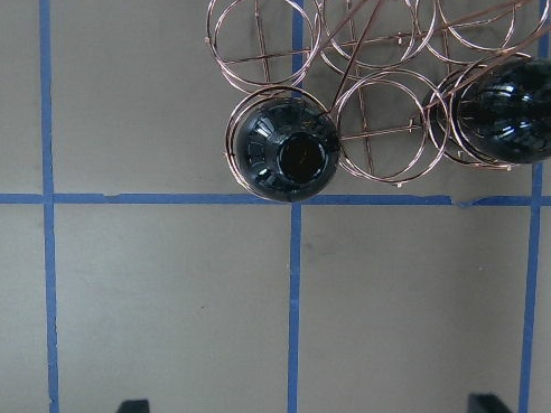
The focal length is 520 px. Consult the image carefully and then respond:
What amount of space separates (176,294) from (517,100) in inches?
13.74

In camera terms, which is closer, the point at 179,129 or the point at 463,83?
the point at 463,83

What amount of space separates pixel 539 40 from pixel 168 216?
15.59 inches

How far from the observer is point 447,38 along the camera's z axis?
0.496m

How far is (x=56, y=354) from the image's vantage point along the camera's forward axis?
20.41 inches

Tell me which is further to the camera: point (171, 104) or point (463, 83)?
point (171, 104)

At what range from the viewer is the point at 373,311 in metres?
0.518

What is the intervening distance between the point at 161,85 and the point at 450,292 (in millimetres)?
350

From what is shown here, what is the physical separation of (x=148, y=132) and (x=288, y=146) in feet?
0.930

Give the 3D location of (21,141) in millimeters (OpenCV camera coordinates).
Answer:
(-246, -63, 500)

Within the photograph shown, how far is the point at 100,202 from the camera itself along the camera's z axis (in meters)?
0.506

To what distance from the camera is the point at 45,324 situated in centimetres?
51.6

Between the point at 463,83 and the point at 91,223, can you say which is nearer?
the point at 463,83

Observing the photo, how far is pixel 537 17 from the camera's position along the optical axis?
1.631 ft

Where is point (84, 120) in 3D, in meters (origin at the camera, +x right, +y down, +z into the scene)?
(-0.184, -0.083, 0.499)

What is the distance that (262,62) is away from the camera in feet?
1.628

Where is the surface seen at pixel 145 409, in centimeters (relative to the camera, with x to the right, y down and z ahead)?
(-3.6, 5.5, 14.0)

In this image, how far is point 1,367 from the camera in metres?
0.519

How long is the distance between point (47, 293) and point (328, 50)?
36.5 centimetres

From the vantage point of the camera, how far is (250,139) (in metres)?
0.344

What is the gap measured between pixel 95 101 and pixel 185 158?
0.332 ft
